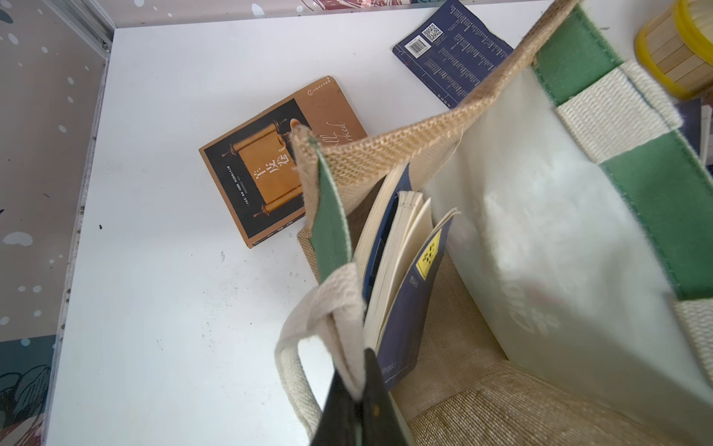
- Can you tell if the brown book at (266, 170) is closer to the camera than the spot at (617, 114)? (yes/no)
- No.
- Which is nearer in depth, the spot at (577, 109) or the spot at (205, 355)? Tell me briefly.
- The spot at (577, 109) is closer to the camera.
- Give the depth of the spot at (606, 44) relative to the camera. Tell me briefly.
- The spot at (606, 44) sits about 4.6 inches away.
